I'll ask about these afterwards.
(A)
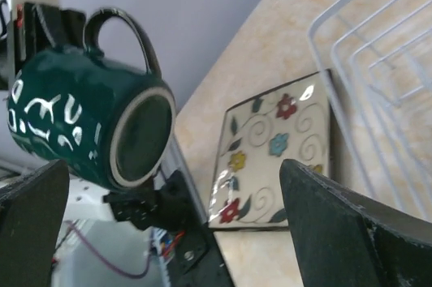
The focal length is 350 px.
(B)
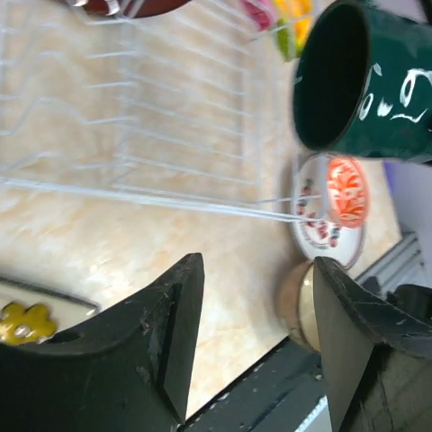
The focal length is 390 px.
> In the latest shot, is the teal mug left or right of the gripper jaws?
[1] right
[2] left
[1] right
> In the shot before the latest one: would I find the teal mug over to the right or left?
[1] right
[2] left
[2] left
